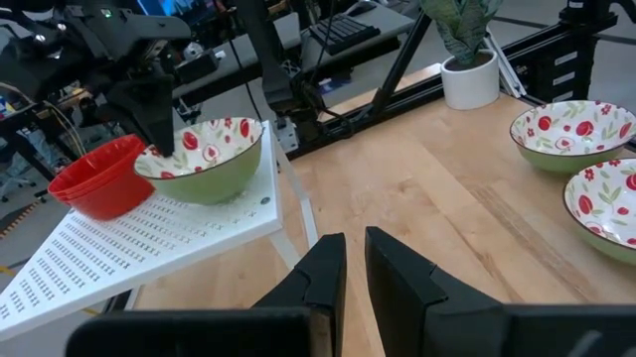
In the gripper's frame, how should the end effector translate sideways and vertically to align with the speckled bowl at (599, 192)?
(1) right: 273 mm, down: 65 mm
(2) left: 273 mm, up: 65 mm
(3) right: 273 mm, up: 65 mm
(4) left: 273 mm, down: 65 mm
(1) right: 273 mm, down: 65 mm
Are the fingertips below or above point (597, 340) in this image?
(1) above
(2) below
(1) above
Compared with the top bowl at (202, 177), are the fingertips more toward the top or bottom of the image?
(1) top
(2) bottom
(2) bottom
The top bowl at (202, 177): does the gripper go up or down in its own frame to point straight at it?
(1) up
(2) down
(2) down
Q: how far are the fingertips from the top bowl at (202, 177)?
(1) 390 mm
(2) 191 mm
(2) 191 mm
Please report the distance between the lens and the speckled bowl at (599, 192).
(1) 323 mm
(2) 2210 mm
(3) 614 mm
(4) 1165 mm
(1) 323 mm
